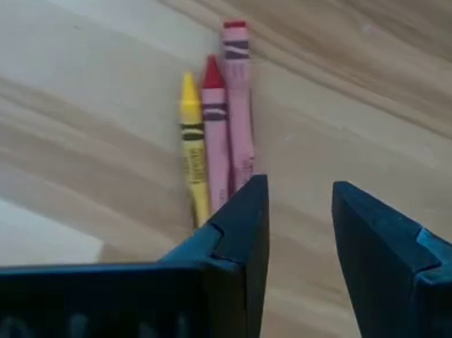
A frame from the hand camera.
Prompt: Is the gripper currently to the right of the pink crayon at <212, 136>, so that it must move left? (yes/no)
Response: Yes.

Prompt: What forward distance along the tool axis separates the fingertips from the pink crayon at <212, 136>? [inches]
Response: 1.4

